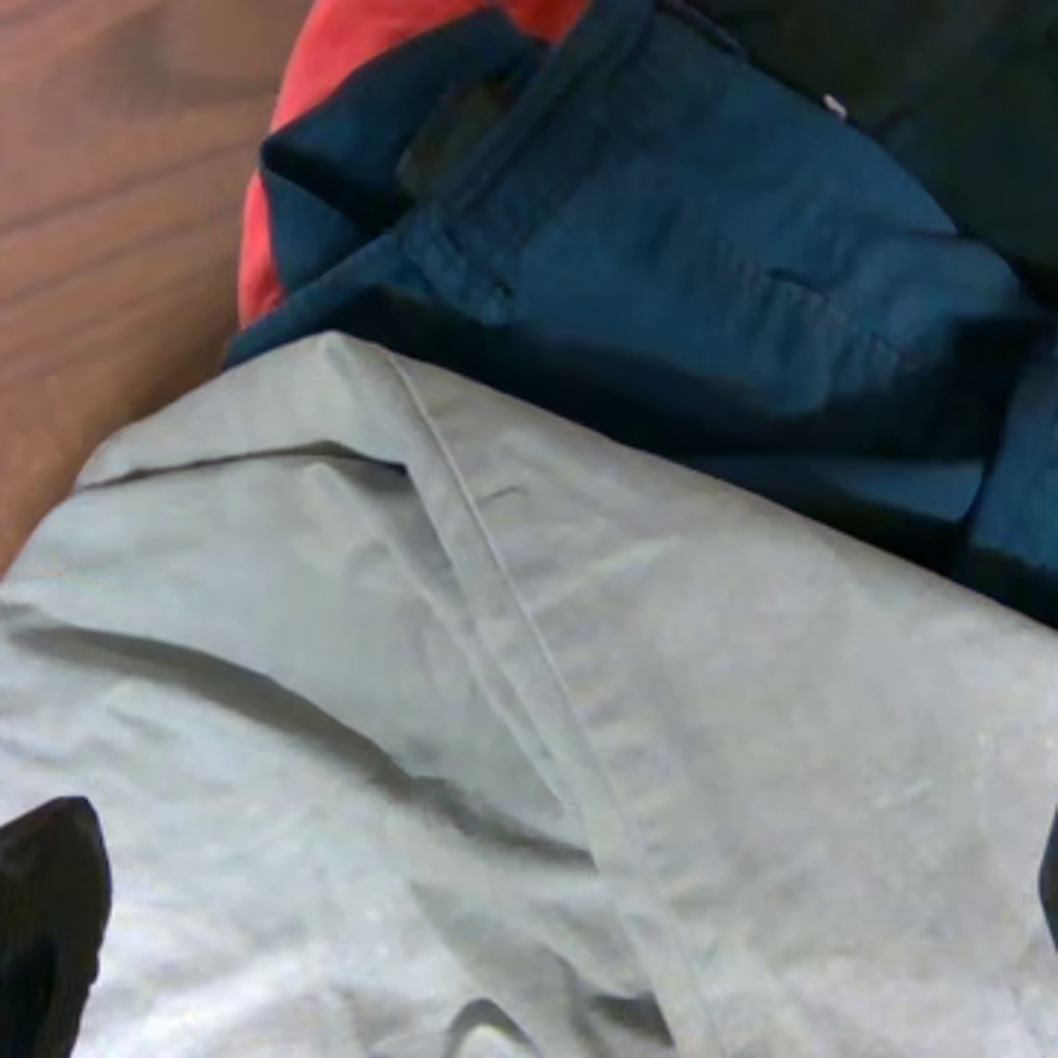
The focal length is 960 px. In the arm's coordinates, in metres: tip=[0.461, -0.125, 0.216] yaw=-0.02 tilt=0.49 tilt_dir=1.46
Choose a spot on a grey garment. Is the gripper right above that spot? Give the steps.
Grey garment: pixel (571, 768)
Where the gripper would land: (545, 710)
Gap right in the image: about 0.006 m
Gap up in the image: about -0.014 m
Image right, in the arm's axes = (cos(yaw), sin(yaw)) = (cos(-0.02), sin(-0.02)) = (1.000, -0.020)
Image up, in the arm's axes = (-sin(yaw), cos(yaw)) = (0.020, 1.000)
Move = gap right * image right + gap up * image up = 0.006 * (1.000, -0.020) + (-0.014) * (0.020, 1.000) = (0.006, -0.014) m
Target = tip + move = (0.461, -0.125) + (0.006, -0.014) = (0.467, -0.139) m
Distance to move = sqrt(0.006^2 + (-0.014)^2) = 0.015 m
Lined up (within 0.02 m)? 0.015 < 0.02, so yes
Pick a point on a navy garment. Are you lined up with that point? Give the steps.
Navy garment: pixel (665, 254)
Where the gripper would land: (545, 710)
Gap right in the image: about 0.036 m
Gap up in the image: about 0.124 m
Image right, in the arm's axes = (cos(yaw), sin(yaw)) = (cos(-0.02), sin(-0.02)) = (1.000, -0.020)
Image up, in the arm's axes = (-sin(yaw), cos(yaw)) = (0.020, 1.000)
Move = gap right * image right + gap up * image up = 0.036 * (1.000, -0.020) + 0.124 * (0.020, 1.000) = (0.038, 0.123) m
Target = tip + move = (0.461, -0.125) + (0.038, 0.123) = (0.499, -0.002) m
Distance to move = sqrt(0.038^2 + 0.123^2) = 0.129 m
Lined up (within 0.02 m)? 0.129 >= 0.02, so no
